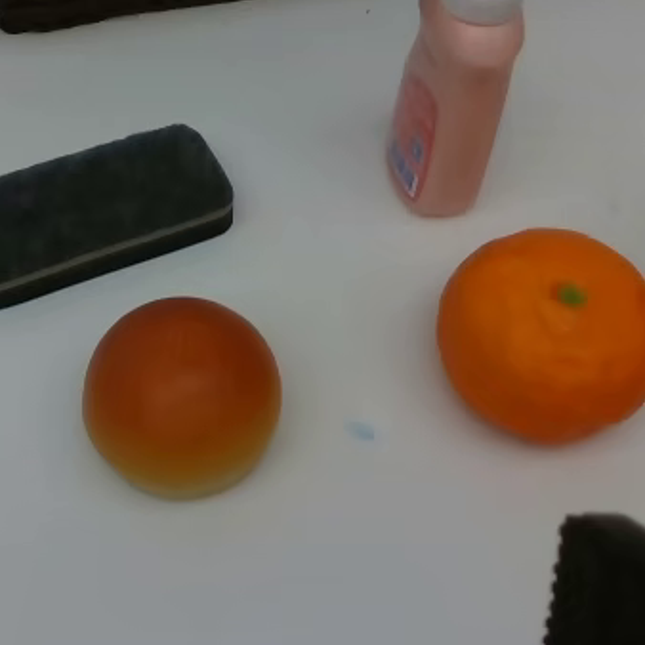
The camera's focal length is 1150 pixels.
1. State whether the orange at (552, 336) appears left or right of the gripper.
right
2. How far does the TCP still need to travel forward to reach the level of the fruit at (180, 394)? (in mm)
196 millimetres
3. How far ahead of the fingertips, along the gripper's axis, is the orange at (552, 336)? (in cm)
21.3 centimetres
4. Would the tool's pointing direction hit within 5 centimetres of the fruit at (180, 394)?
nope
